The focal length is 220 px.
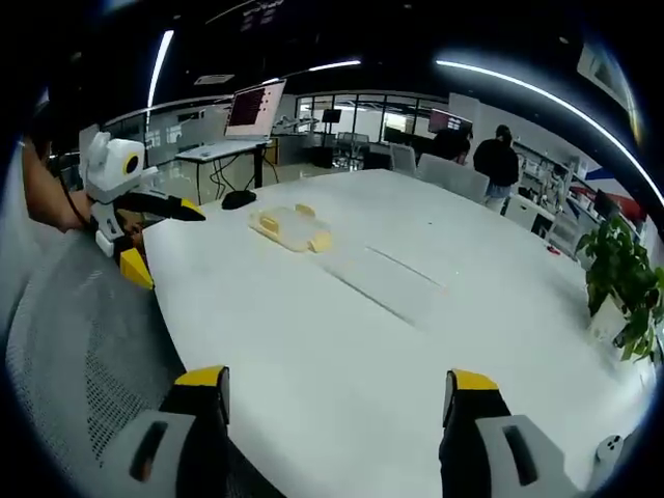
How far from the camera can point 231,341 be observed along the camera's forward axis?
214 millimetres

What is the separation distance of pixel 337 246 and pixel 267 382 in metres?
0.269

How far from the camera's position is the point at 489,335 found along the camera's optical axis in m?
0.242

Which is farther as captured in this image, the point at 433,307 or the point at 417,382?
the point at 433,307

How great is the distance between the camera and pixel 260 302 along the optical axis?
0.267 m

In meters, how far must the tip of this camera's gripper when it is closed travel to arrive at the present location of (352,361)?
0.096

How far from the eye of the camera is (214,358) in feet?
0.631

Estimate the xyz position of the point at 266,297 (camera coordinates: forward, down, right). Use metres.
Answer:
(0.276, 0.042, -0.088)

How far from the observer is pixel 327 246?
15.36 inches

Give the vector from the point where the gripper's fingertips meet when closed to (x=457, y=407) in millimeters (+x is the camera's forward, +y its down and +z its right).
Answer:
(-63, 3, 39)

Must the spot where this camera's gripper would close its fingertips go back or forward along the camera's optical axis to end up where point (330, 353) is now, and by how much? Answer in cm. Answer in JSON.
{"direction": "forward", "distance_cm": 9.1}

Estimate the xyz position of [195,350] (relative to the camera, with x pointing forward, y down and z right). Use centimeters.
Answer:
(19.5, 9.5, -15.3)

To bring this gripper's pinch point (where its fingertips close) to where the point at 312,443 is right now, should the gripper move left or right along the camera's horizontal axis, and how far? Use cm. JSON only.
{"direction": "left", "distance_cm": 2.9}

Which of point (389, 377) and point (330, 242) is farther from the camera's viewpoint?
point (330, 242)

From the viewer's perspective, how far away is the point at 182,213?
0.246 metres

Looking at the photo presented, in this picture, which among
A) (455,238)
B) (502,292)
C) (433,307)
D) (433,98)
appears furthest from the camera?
(433,98)

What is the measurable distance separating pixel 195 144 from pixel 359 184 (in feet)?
16.333

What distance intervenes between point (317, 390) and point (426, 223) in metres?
0.498

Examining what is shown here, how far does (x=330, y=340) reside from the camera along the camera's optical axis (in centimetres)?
23.2

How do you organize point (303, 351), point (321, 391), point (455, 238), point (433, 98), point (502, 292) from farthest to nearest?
point (433, 98), point (455, 238), point (502, 292), point (303, 351), point (321, 391)

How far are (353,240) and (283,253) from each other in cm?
13.7

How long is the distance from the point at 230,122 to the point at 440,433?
3.567ft

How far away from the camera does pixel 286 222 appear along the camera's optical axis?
44.5 centimetres

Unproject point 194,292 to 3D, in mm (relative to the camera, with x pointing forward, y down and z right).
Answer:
(265, 39, -198)

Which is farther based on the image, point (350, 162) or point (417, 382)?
point (350, 162)

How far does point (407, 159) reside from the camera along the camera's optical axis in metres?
1.782

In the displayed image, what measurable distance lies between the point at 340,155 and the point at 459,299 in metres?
4.889
